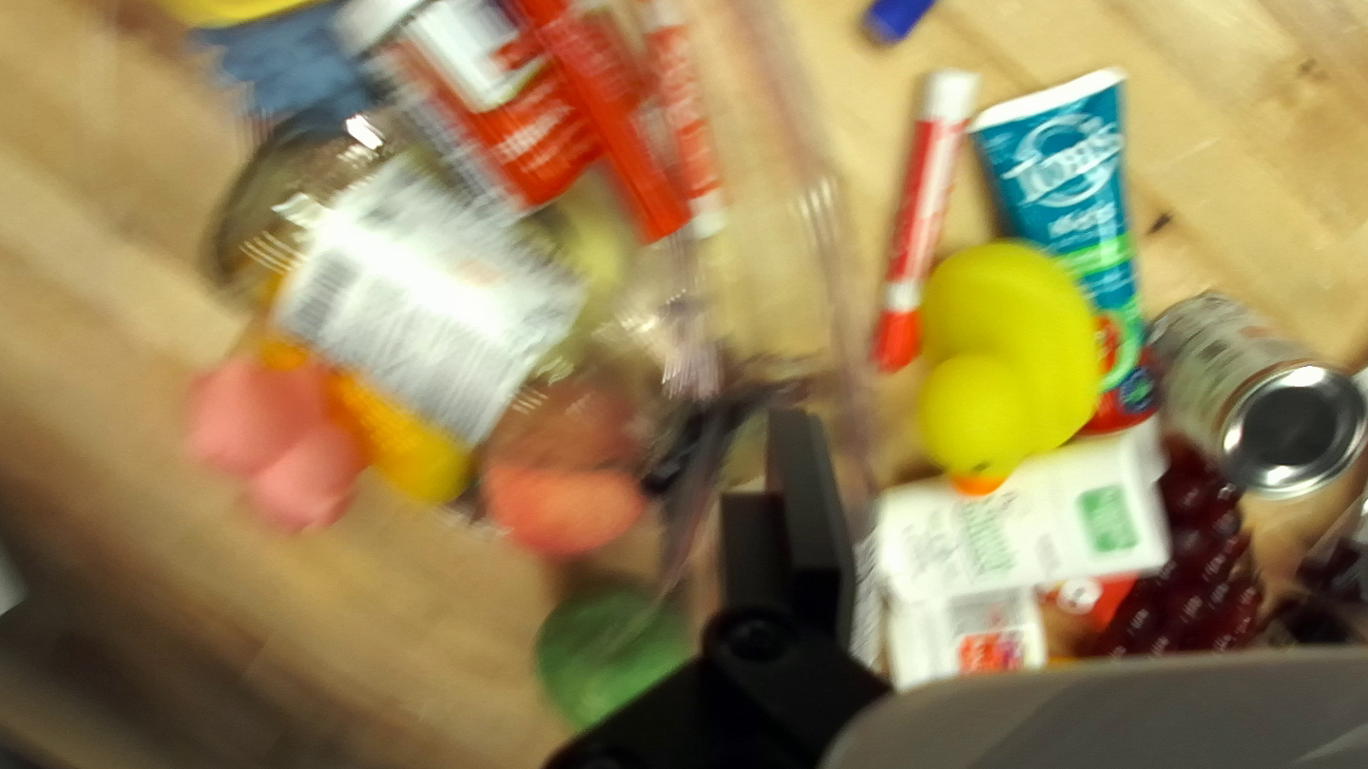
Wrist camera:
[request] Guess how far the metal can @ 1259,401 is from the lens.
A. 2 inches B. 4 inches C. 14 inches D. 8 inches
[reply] C.
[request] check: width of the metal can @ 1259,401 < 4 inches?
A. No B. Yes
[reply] B.
